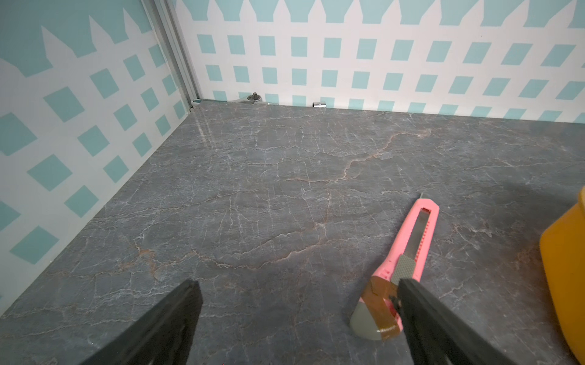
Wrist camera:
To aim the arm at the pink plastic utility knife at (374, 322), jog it 60 millimetres to the right and 70 millimetres down.
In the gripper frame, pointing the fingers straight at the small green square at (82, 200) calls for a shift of 280 millimetres to the left and 59 millimetres down.
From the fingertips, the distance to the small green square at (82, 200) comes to 331 millimetres.
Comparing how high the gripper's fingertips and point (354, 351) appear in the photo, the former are higher.
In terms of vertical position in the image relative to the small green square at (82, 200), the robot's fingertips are further down.
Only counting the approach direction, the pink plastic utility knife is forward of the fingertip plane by 27 millimetres.
